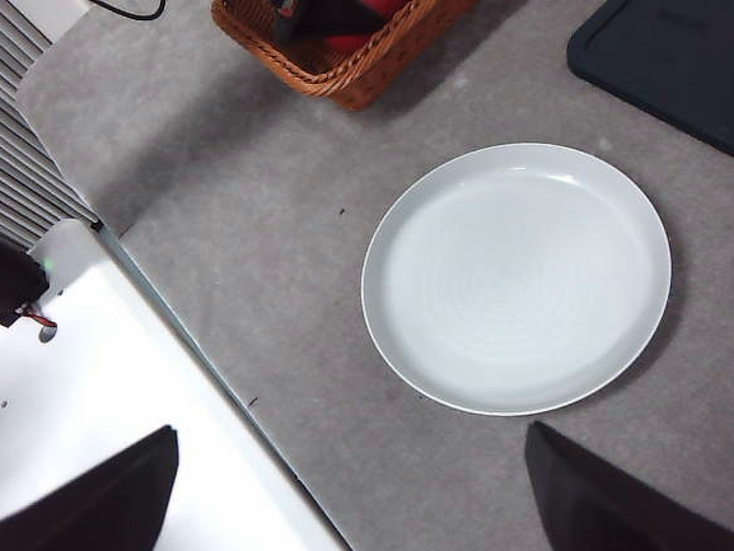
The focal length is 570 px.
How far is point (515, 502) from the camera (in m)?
0.321
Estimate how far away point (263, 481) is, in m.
0.382
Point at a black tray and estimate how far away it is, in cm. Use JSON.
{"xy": [671, 56], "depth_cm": 38.6}
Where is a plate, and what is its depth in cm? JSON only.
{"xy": [515, 272], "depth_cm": 36.8}
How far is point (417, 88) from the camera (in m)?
0.463
